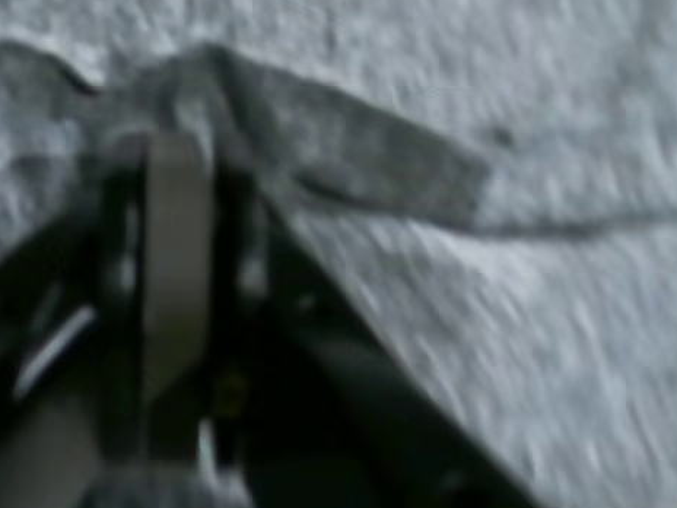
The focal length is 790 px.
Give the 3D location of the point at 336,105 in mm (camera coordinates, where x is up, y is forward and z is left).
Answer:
(30, 165, 1)

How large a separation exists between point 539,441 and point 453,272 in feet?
0.123

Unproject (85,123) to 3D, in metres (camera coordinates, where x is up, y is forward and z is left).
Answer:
(0.027, 0.157, 0.052)

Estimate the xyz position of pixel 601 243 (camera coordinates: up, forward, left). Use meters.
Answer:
(0.002, 0.188, -0.055)

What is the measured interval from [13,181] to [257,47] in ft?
0.204

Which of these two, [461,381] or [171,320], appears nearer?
[171,320]

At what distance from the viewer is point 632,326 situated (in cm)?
18.5

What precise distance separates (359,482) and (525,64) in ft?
0.478

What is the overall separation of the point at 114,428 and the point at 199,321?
0.059 feet

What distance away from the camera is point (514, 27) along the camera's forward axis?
0.199 m

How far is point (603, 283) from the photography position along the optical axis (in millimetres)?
185

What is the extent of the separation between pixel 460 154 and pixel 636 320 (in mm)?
53

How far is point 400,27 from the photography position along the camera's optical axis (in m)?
0.190

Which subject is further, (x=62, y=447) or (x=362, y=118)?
(x=362, y=118)

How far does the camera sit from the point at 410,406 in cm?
7.7

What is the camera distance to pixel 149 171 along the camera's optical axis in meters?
0.099

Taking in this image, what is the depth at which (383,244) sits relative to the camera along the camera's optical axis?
0.164m

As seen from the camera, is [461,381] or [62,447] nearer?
[62,447]

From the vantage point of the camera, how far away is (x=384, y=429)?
73 millimetres

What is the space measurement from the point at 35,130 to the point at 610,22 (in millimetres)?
139

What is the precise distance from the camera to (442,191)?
0.562ft
